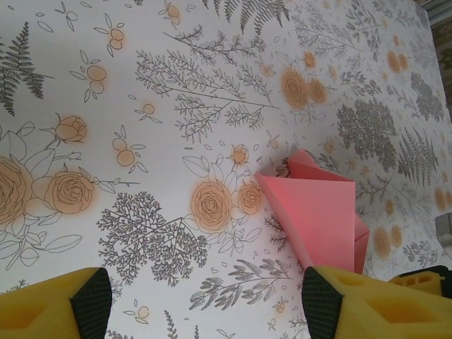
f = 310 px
Relative to my fingers, the paper plane is on my right.
From the look of it, the paper plane is 24.6cm from the camera.
